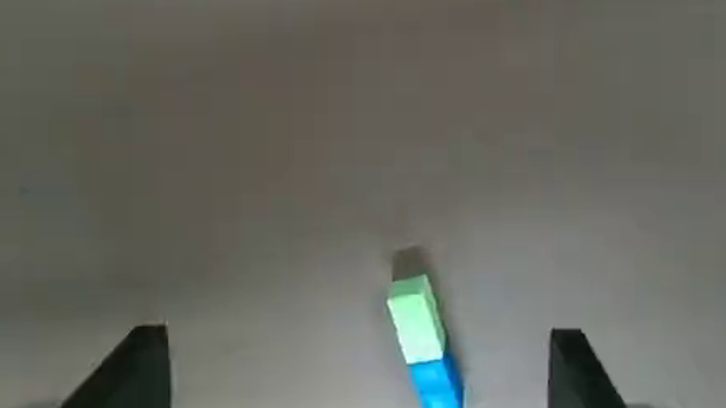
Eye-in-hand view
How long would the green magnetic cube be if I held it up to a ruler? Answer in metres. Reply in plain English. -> From one end to the other, the green magnetic cube is roughly 0.043 m.
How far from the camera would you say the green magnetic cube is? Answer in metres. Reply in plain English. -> The z-distance from the camera to the green magnetic cube is 0.332 m.
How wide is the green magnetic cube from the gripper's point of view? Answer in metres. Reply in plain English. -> For the green magnetic cube, the width is 0.023 m.
